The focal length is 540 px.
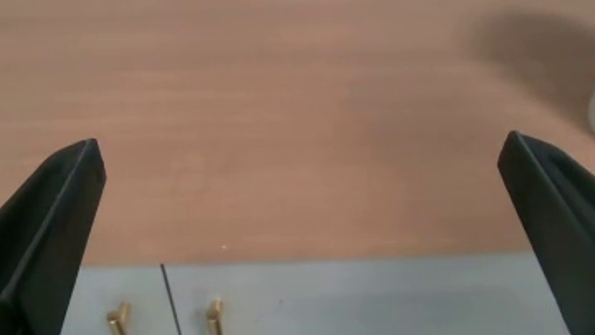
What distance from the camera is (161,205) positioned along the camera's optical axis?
411mm

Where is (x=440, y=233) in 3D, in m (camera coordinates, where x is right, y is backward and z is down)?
(0.103, -0.399, 0.048)

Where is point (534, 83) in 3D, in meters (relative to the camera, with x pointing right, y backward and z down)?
(0.237, -0.558, -0.085)

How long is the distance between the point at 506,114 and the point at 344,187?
18.8 cm

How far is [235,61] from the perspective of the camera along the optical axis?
57.6 cm

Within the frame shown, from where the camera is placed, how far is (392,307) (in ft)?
1.539

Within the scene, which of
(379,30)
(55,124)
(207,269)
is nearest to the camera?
(207,269)

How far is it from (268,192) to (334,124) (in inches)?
4.25

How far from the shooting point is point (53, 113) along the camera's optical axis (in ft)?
1.643

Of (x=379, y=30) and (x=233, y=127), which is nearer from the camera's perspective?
(x=233, y=127)

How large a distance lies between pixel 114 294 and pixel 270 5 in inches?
16.64

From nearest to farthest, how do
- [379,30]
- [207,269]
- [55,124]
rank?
[207,269]
[55,124]
[379,30]

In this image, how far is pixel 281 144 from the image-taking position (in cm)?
47.1

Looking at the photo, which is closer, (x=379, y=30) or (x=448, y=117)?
(x=448, y=117)

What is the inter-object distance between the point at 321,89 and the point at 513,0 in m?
0.335

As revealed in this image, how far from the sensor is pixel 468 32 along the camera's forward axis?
2.106 ft

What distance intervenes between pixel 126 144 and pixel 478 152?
11.95 inches

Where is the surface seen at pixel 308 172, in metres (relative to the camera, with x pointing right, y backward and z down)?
(0.008, -0.446, 0.004)

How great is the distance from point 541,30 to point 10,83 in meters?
0.591

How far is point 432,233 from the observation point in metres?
0.399

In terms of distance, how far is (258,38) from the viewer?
61.6cm

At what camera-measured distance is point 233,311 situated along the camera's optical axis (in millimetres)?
451
